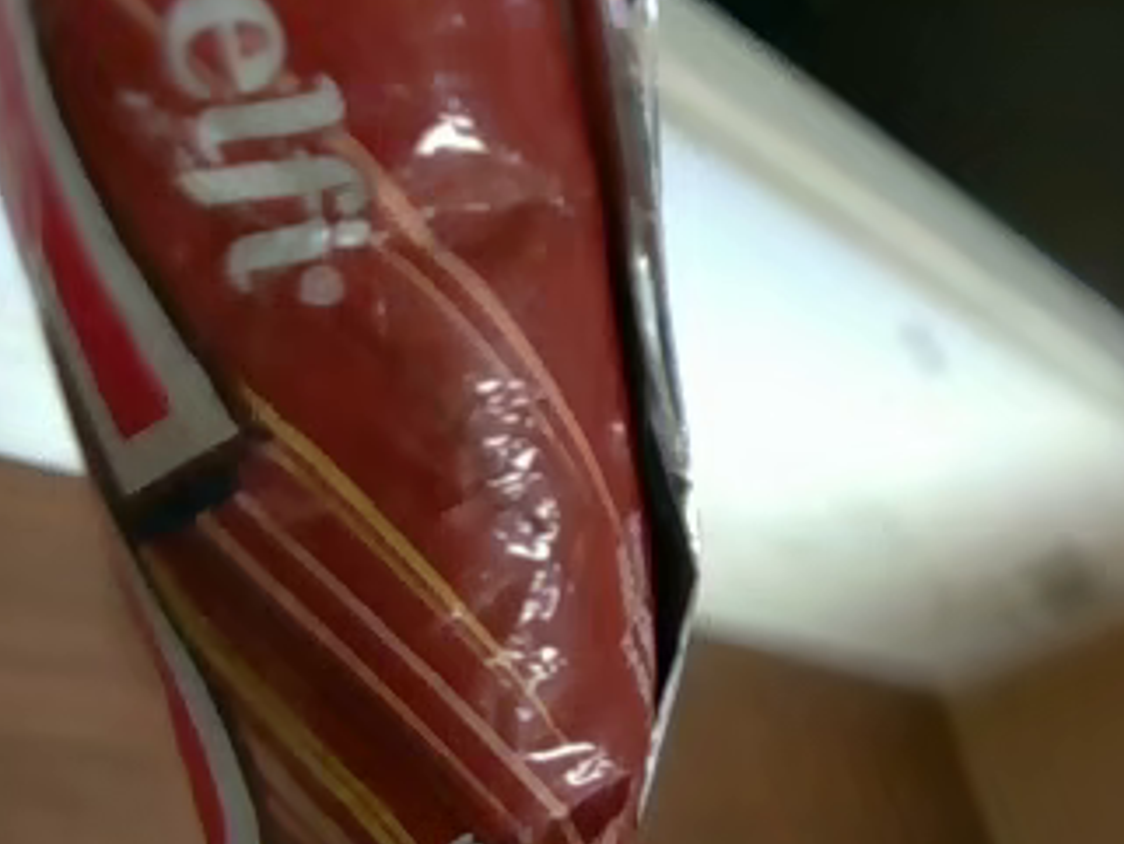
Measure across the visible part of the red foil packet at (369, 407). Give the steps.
True size ≈ 4.0 cm
Edges: (79, 432), (672, 382)
Apparent size = √((672 − 79)² + (432 − 382)²) = 595 px
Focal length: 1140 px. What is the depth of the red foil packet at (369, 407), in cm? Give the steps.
Depth = focal length × true size ÷ apparent size = 1140 × 4.0 ÷ 595 = 7.7 cm
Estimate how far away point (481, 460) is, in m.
0.07
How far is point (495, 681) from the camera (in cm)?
7.3
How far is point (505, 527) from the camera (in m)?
0.07
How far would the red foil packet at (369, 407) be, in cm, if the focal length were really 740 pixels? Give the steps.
Depth = focal length × true size ÷ apparent size = 740 × 4.0 ÷ 595 = 5.0 cm
